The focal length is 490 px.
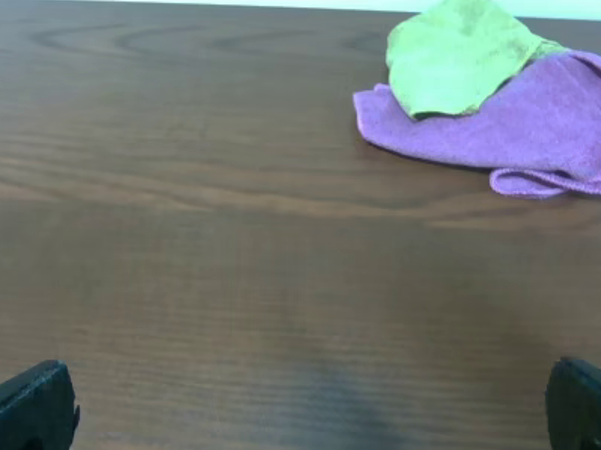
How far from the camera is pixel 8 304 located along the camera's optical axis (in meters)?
0.276

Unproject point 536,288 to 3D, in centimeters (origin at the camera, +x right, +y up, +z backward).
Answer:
(13.7, -3.7, -28.2)

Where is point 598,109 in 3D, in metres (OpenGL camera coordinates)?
(0.215, 0.084, -0.348)

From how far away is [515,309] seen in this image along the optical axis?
0.893 feet

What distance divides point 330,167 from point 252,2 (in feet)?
1.071

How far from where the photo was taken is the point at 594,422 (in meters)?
0.078

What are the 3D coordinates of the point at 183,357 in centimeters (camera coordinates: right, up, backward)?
(-6.0, -6.8, -25.3)

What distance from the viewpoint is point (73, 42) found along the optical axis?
502 mm

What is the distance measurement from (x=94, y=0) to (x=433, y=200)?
1.594 ft

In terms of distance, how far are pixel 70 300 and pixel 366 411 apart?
175mm

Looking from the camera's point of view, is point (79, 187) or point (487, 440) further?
point (79, 187)

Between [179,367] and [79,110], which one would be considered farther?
[79,110]

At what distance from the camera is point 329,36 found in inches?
20.07

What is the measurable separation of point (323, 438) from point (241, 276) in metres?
0.105

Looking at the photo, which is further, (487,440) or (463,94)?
(463,94)

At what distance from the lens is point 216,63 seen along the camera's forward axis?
0.468 m

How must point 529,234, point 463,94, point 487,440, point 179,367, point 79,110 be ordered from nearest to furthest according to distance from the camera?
point 487,440, point 179,367, point 529,234, point 463,94, point 79,110

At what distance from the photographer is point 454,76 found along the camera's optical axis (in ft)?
1.313

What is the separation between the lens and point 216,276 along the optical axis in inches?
11.41

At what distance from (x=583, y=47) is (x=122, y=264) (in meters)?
0.490

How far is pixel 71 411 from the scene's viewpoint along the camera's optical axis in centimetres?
9.7

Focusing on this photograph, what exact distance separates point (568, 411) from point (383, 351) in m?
0.172

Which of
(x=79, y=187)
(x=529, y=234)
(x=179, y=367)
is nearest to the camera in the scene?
(x=179, y=367)
